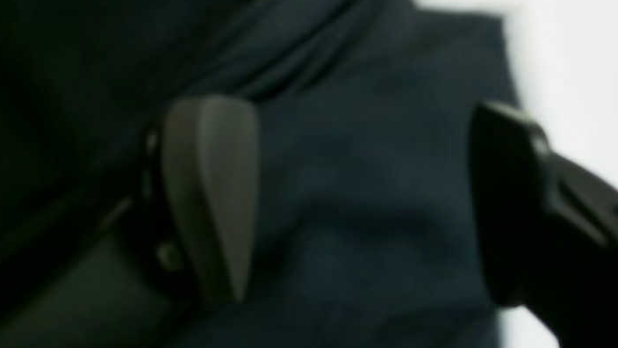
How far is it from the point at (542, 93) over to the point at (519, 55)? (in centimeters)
around 2.3 centimeters
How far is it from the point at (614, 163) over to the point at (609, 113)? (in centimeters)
around 2.8 centimeters
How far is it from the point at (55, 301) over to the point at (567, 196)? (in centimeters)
around 7.7 centimeters
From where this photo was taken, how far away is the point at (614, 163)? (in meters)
around 0.231 meters
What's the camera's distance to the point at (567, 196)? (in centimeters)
around 7.5 centimeters
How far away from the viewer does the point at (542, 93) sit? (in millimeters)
around 236 millimeters
